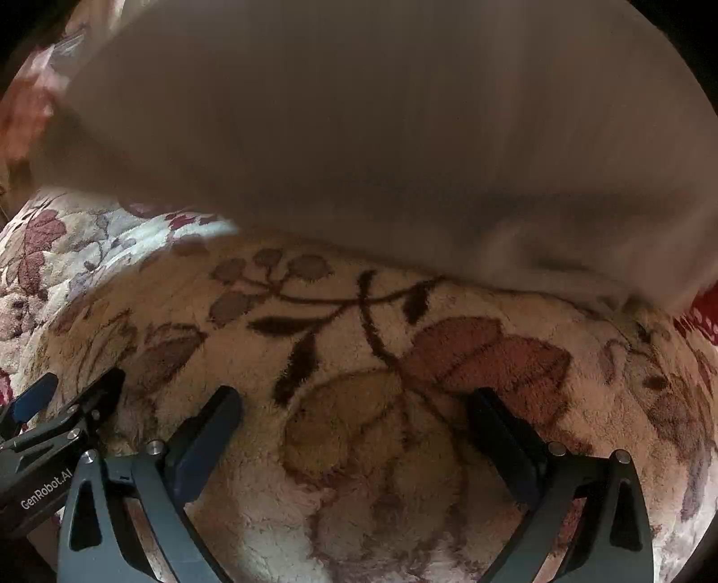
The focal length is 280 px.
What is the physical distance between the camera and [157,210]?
0.920 feet

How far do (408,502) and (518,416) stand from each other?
60 mm

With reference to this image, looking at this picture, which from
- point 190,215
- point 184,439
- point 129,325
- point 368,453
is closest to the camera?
point 184,439

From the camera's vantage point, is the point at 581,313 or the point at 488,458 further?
the point at 581,313

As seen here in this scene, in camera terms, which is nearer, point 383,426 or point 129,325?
point 383,426

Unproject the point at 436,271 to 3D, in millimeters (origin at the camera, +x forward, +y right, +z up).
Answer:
(154, 47, 21)

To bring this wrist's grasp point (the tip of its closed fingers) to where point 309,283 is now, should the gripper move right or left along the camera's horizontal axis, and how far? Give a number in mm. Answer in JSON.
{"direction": "left", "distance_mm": 27}

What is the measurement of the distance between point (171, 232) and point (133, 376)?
19.3 cm

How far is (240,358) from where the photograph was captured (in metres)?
0.119

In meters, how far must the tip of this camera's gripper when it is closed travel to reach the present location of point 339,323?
0.031

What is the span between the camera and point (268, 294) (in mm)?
150

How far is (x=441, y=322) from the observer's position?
13.5 centimetres

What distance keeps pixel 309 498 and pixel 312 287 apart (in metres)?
0.109

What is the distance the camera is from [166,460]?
0.058 m

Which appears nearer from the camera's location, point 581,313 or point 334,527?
point 334,527

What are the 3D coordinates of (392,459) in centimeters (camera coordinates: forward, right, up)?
(9.0, 1.4, -5.6)

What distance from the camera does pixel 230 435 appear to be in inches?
3.60

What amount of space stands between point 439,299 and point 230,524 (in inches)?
5.75

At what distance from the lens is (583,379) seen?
0.349 ft

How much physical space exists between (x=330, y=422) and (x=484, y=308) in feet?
0.331

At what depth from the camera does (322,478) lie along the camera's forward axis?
85 millimetres

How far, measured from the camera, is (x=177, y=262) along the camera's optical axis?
18.3cm

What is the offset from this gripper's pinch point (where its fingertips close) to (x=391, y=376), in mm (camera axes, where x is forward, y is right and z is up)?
(-14, 14, 7)

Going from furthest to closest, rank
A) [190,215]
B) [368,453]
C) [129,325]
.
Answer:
[190,215], [129,325], [368,453]

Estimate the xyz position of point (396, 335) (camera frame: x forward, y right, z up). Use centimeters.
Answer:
(13.0, 1.9, -1.3)

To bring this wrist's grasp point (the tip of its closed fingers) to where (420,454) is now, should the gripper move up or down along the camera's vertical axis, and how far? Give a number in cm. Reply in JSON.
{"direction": "down", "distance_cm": 1.8}

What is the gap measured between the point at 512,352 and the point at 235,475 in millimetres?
136
